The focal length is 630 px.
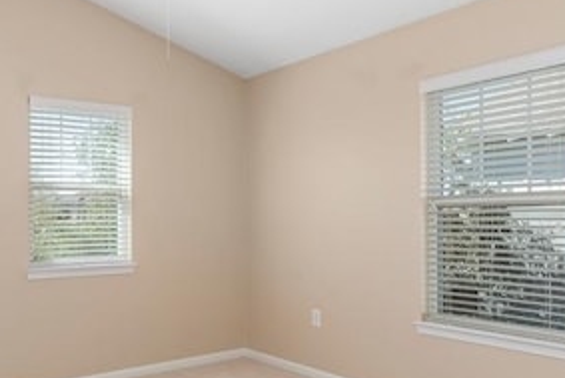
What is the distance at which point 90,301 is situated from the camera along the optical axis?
4277mm

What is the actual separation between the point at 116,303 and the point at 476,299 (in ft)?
7.86

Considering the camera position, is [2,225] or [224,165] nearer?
[2,225]

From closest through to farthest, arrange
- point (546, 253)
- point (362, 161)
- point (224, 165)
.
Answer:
point (546, 253) < point (362, 161) < point (224, 165)

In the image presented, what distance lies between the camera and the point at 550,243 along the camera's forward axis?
3402mm

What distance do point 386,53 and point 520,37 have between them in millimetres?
899

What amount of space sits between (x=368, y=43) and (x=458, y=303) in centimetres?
176

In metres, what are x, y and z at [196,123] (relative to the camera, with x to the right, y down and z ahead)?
(-0.70, -0.52, 4.97)

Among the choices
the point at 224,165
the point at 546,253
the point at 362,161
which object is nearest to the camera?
the point at 546,253

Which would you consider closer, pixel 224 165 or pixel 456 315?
pixel 456 315

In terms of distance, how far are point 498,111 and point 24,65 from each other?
292cm

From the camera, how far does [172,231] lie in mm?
4783

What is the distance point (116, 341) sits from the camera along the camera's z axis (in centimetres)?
440

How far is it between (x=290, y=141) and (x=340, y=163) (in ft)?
1.86

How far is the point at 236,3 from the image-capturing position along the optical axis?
410 cm

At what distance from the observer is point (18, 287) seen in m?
3.94

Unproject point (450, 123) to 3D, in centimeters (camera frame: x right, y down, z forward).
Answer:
(96, -38, 387)

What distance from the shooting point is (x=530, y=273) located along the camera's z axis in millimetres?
3503

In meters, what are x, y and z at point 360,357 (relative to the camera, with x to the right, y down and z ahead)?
(0.50, 1.13, 4.28)

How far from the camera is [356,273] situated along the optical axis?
434 cm

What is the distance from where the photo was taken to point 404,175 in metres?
4.05

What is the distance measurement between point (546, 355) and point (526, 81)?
1.41 m

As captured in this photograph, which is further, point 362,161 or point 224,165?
point 224,165
